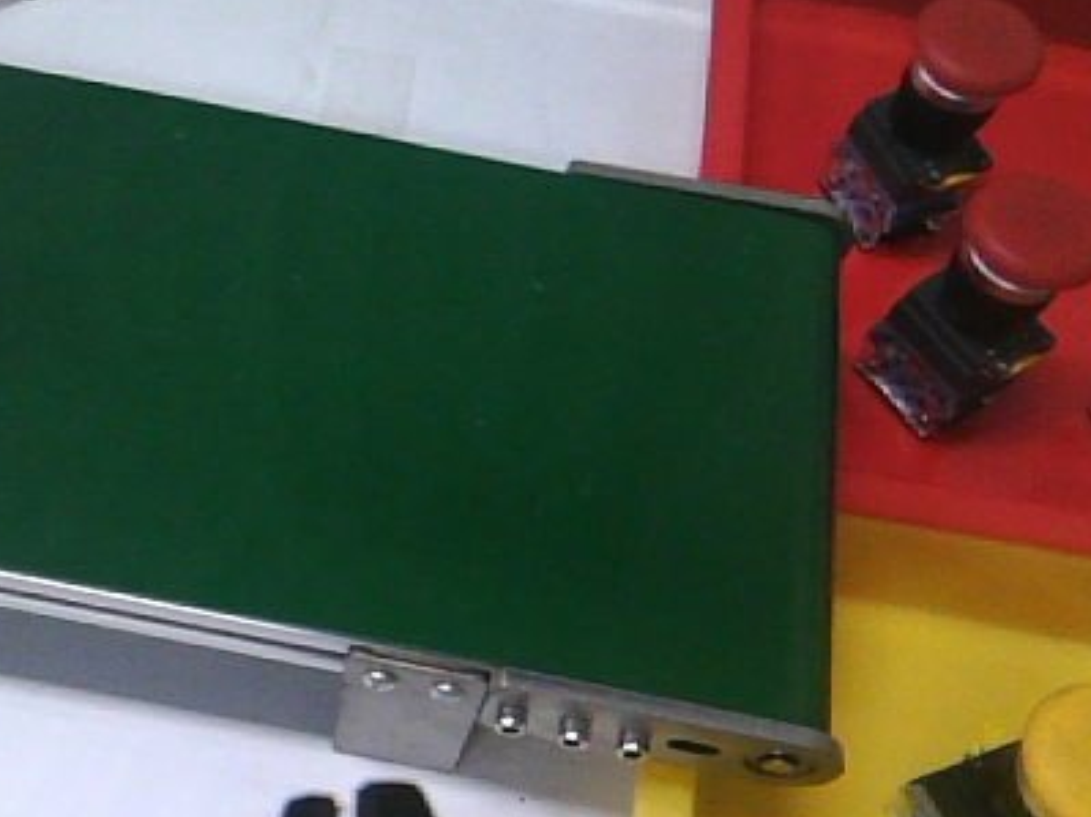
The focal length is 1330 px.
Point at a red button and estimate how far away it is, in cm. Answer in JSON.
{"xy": [980, 47], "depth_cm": 38.9}
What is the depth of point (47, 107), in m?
0.37
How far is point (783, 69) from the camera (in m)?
0.49
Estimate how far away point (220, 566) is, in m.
0.31
